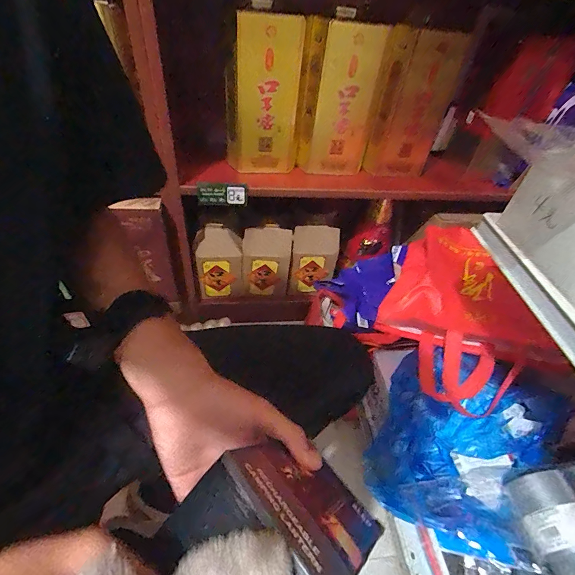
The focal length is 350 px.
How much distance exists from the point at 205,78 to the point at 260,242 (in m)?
0.36

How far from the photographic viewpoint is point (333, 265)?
91.0 centimetres

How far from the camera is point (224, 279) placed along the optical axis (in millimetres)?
895

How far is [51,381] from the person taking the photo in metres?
0.36

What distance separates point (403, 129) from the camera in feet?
2.40

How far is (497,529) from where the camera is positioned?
1.472 feet

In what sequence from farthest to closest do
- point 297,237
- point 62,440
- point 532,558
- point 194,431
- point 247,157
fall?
point 297,237
point 247,157
point 532,558
point 62,440
point 194,431

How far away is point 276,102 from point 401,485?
686 mm

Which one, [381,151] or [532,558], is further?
[381,151]

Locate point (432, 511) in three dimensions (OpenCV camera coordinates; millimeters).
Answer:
(205, 316, 489)

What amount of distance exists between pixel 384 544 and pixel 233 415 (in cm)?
61.9

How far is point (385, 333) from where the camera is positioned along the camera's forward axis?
671 mm

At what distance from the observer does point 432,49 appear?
0.59 meters

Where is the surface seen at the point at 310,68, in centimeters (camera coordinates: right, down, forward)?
(4.3, -40.1, 62.9)

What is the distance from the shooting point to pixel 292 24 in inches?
22.13

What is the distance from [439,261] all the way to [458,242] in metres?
0.06

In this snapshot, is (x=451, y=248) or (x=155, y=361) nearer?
(x=155, y=361)

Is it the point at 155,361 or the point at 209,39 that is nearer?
the point at 155,361

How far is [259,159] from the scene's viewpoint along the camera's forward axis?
717mm

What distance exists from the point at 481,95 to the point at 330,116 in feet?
0.96

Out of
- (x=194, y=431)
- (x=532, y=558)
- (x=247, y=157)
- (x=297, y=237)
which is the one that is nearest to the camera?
(x=194, y=431)

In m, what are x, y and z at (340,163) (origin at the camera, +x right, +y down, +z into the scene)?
(0.116, -0.269, 0.744)

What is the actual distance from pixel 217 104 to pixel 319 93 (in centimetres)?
19.9
